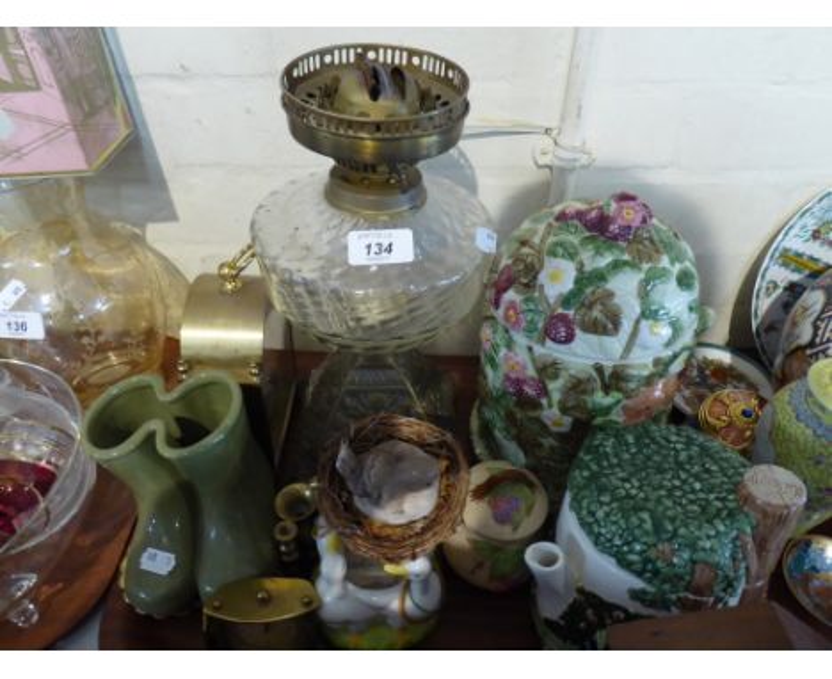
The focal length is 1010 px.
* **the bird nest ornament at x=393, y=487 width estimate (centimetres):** 10.0
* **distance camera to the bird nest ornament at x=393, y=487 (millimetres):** 649
